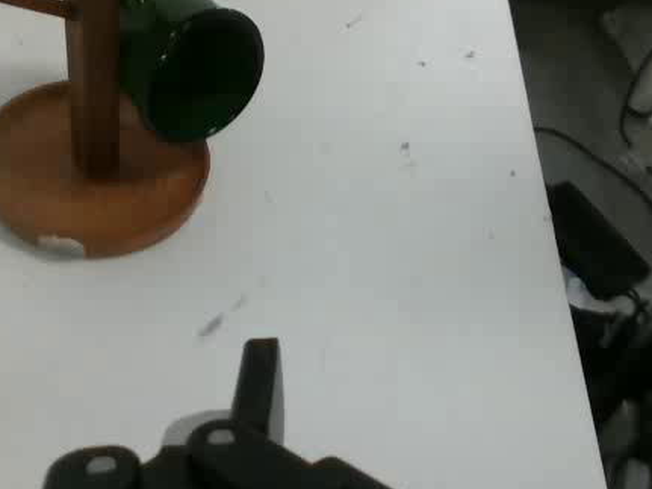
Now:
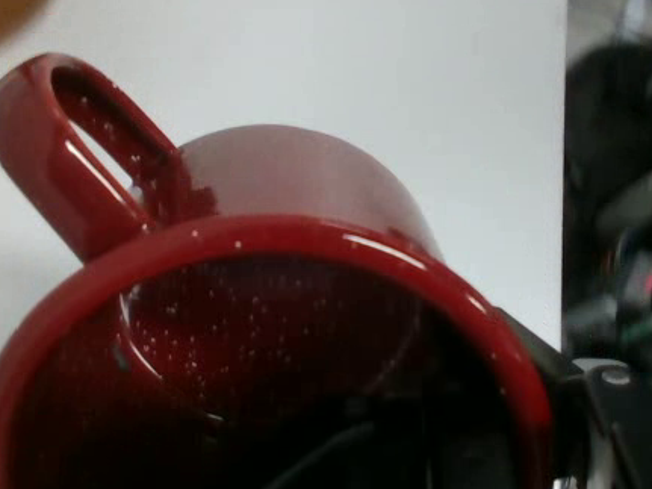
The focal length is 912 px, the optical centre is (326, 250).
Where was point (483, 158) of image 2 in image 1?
[509, 319]
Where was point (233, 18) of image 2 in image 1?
[318, 234]
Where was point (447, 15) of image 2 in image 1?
[465, 231]
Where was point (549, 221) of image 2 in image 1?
[566, 359]
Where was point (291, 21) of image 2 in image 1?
[358, 235]
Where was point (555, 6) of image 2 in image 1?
[539, 224]
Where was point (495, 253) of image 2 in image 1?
[531, 382]
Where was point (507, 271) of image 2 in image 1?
[543, 395]
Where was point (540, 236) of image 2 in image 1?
[562, 370]
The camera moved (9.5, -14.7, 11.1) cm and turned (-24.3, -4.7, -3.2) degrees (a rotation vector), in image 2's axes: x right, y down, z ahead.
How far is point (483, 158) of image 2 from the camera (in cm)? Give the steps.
In image 1: (509, 319)
Lens distortion: small
With the camera's turn undone = (509, 319) rotated by (24.3, 4.7, 3.2) degrees = (610, -71)
Disparity in y = -71 - 158 = -229 px
Pixels from centre = -71 - 250 = -321 px
Depth = (focal length * move down - pixels from centre * move ahead) / disparity = (912 * (-14.7) - (-321) * 11.1) / (-229) = (-13406.4 - (-3563.1)) / (-229) = -9843.3 / (-229) = 43.0 cm
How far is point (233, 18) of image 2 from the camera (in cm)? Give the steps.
In image 1: (318, 234)
Lens distortion: small
With the camera's turn undone = (318, 234) rotated by (24.3, 4.7, 3.2) degrees = (410, -180)
Disparity in y = -180 - 18 = -198 px
Pixels from centre = -180 - 250 = -430 px
Depth = (focal length * move down - pixels from centre * move ahead) / disparity = (912 * (-14.7) - (-430) * 11.1) / (-198) = (-13406.4 - (-4773)) / (-198) = -8633.4 / (-198) = 43.6 cm
